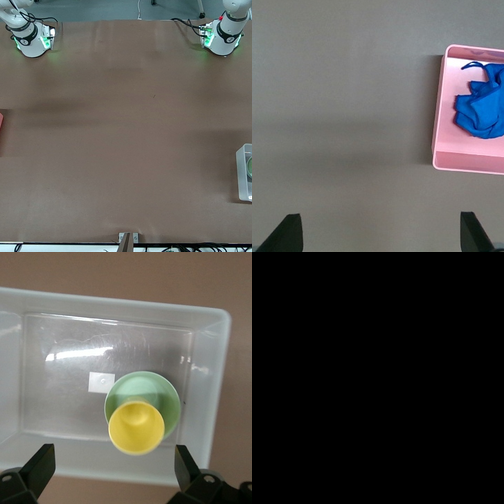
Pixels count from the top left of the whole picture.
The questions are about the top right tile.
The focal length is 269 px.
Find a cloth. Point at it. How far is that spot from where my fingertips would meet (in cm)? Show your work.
Where the fingertips would meet: at (381, 217), depth ≈ 16.4 cm
Cloth: at (485, 109), depth ≈ 56.8 cm
Forward = object depth − fingertip depth = 56.8 − 16.4 = 40.4 cm
Right of the fingertips ≈ 19.5 cm
Down from the fingertips ≈ -8.3 cm
Distance = √(forward² + right² + down²) = √(40.4² + 19.5² + (-8.3)²) = 45.6 cm
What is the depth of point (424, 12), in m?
0.579
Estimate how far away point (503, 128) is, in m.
0.596
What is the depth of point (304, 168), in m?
0.637
